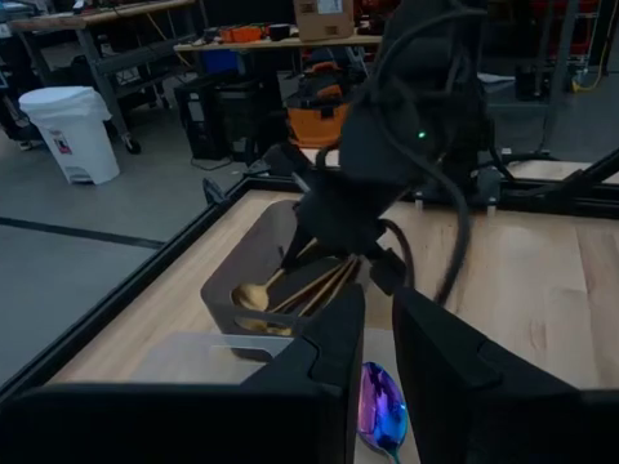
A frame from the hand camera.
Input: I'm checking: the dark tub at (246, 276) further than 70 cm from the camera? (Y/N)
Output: N
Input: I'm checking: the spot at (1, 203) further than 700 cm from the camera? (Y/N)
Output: N
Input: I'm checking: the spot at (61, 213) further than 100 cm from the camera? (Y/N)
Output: Y
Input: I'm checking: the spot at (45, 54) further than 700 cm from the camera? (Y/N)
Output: N
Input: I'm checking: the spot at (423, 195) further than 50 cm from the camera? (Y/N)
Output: Y
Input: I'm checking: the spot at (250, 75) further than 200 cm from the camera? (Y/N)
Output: Y
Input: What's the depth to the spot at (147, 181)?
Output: 313 cm
